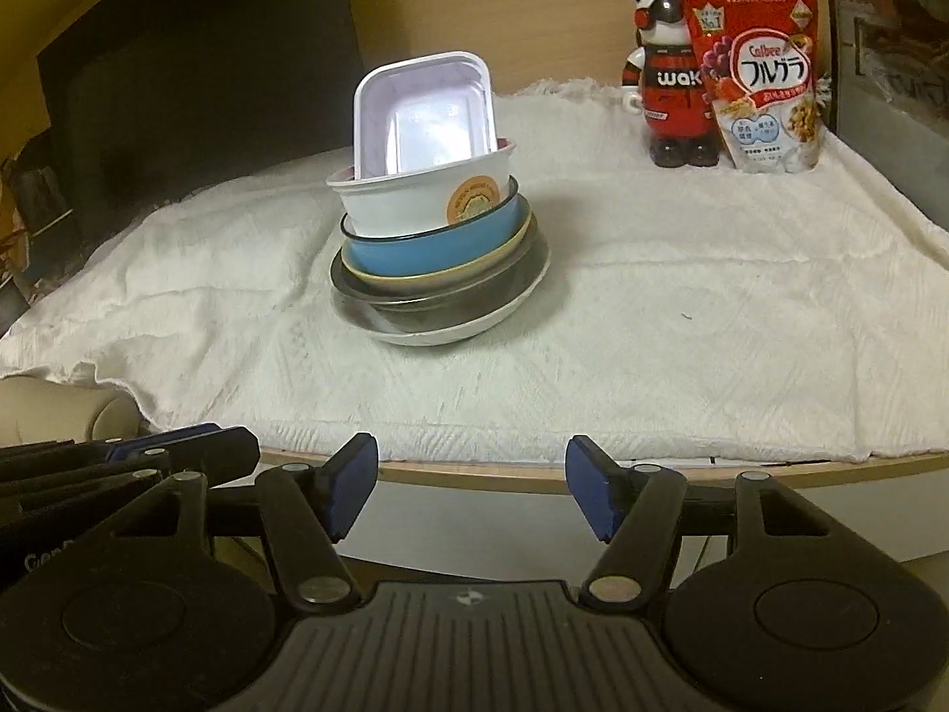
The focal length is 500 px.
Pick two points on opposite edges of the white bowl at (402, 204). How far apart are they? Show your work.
Real size ≈ 12.4 cm
Edge pixels: (344, 207), (508, 179)
Size in pixels = sqrt((508 - 344)^2 + (207 - 179)^2) = 166 px
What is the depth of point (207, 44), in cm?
57.6
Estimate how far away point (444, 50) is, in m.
0.65
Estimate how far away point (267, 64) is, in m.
0.59
